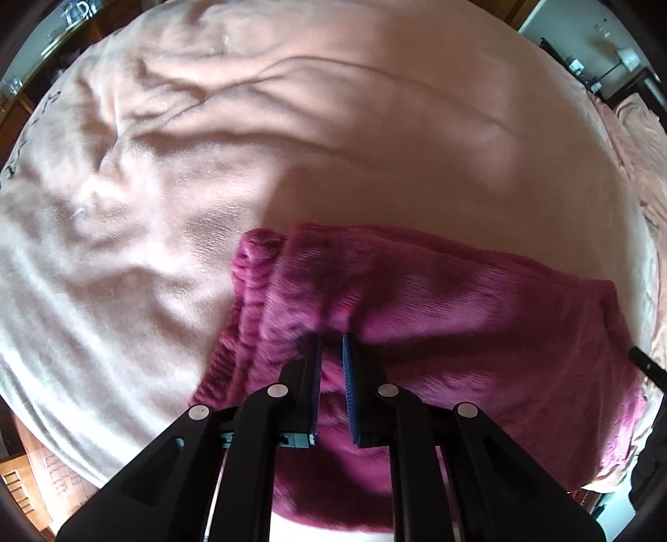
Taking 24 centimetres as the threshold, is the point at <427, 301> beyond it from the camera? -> No
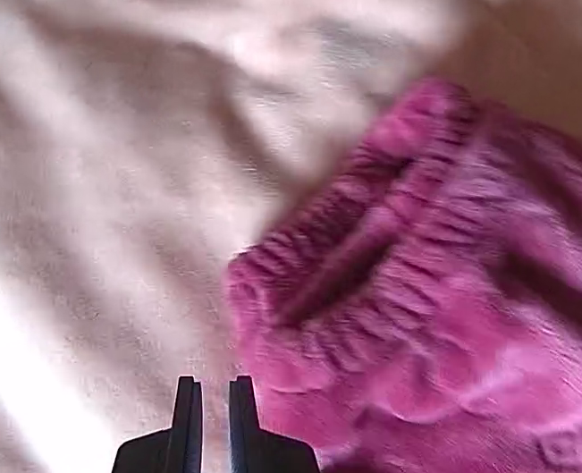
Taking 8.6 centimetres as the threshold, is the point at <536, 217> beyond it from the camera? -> Yes
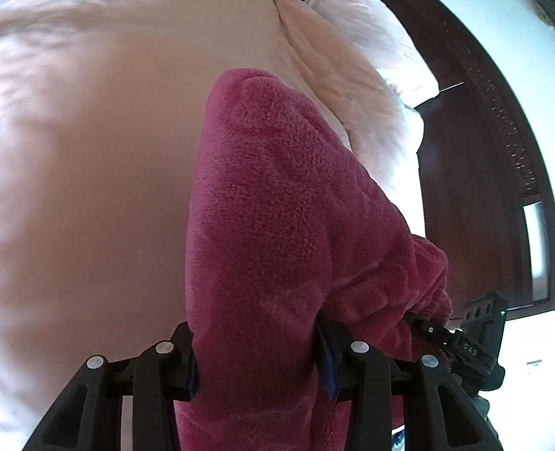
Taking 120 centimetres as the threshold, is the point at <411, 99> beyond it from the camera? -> No
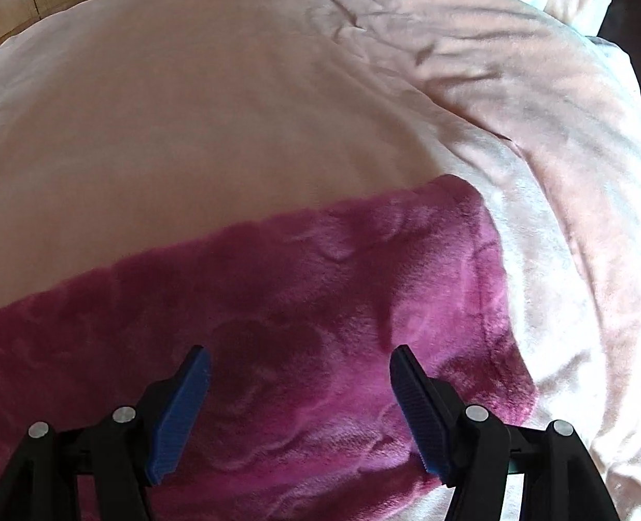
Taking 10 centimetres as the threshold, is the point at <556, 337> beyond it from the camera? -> Yes
